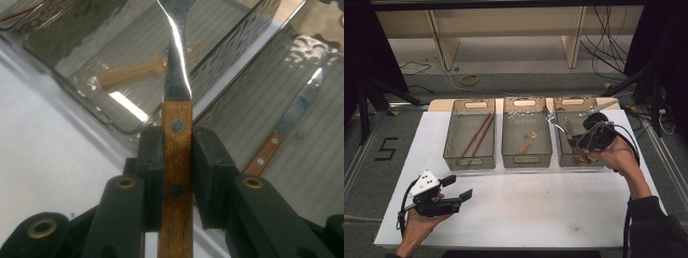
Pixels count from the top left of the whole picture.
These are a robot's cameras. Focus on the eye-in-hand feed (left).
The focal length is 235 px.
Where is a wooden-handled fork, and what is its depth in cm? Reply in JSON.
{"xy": [175, 141], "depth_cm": 8.6}
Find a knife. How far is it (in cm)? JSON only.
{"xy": [284, 131], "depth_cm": 24.3}
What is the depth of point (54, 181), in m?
0.250
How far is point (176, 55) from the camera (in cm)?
9.0
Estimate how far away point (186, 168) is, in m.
0.087
